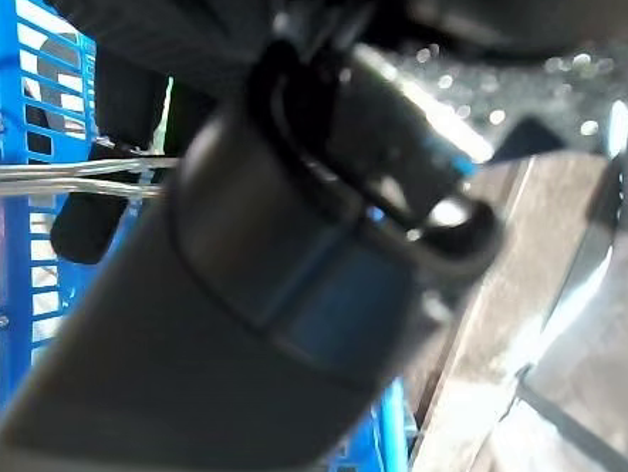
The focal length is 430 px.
camera to point [627, 461] distance pls
[cm] Return JSON.
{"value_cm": 59.4}

How far is point [593, 454] away from point [522, 354]? [cm] Return JSON.
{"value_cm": 15.8}

Can you tell how far point [522, 354] is from the camera? [cm] Return JSON.
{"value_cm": 72.5}

Compute the norm of the vector from point [554, 471] to point [604, 329]. [cm] Return JSON.
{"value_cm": 24.3}

Say the depth of point [520, 339]. [cm] Return JSON.
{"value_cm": 70.6}

